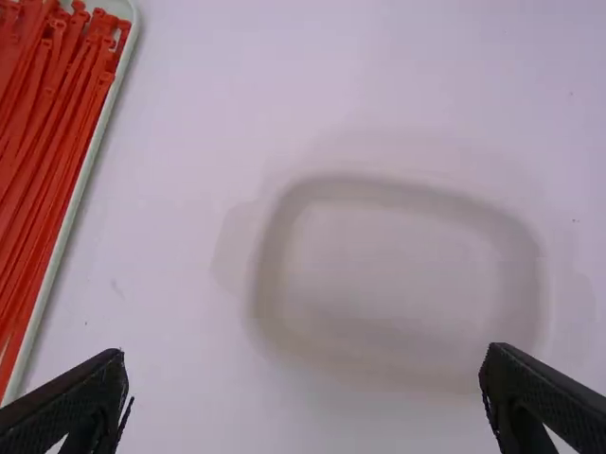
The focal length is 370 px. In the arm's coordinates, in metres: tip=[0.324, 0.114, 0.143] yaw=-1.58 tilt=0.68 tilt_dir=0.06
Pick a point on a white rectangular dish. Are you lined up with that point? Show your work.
White rectangular dish: at (127, 14)
Going straight down, the gripper lands at: (320, 334)
Gap right in the picture ≈ -0.168 m
Gap up in the picture ≈ 0.274 m
Picture right, in the arm's axes = (cos(yaw), sin(yaw)) = (cos(-1.58), sin(-1.58)) = (-0.009, -1.000)
Picture up, in the arm's axes = (-sin(yaw), cos(yaw)) = (1.000, -0.009)
Move = gap right × picture right + gap up × picture up = -0.168 × (-0.009, -1.000) + 0.274 × (1.000, -0.009) = (0.276, 0.166) m
Goal = tip + move = (0.324, 0.114) + (0.276, 0.166) = (0.600, 0.280) m
Distance to move = √(0.276² + 0.166²) = 0.322 m
Lined up (within 0.02 m)? 0.322 ≥ 0.02, so no
